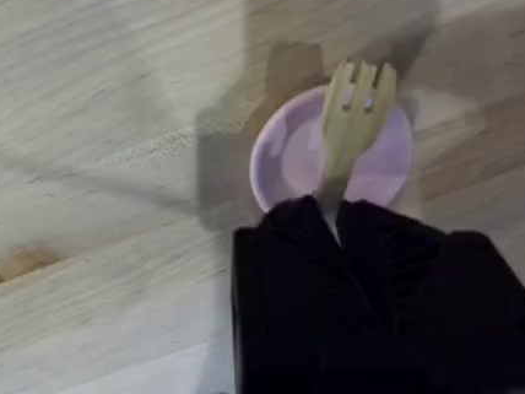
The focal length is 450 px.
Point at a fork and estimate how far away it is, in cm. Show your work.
Location: (352, 112)
Opposite edges: (322, 120), (371, 144)
Apparent size = √((371 - 322)² + (144 - 120)²) = 55 px
Real size ≈ 2.4 cm
Distance = focal length · real size / apparent size = 450 · 2.4 / 55 = 19.6 cm
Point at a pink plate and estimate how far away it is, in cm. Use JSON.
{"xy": [293, 156], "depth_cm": 21.6}
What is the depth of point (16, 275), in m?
0.237
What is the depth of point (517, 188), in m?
0.248
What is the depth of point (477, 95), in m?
0.217
